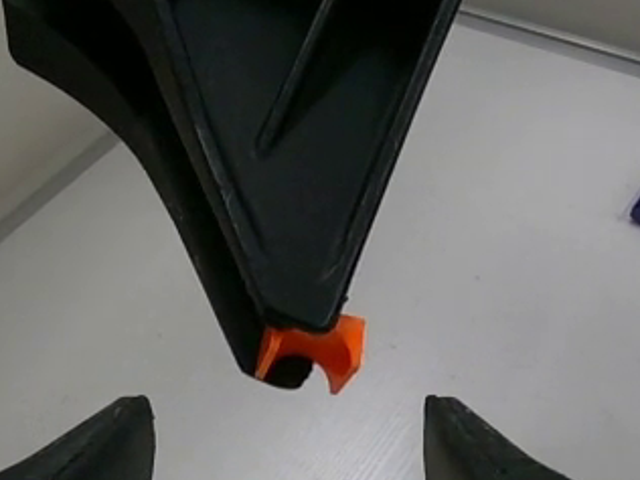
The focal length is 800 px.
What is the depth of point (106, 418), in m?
0.130
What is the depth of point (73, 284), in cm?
56.6
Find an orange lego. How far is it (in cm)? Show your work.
Position in the image: (312, 351)
Edges: (263, 340), (362, 358)
Size in the image = sqrt((362 - 263)^2 + (358 - 340)^2) = 101 px
True size ≈ 1.8 cm
Distance from the camera = focal length * true size / size in the image = 800 * 1.8 / 101 = 14.3 cm
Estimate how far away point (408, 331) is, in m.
0.526
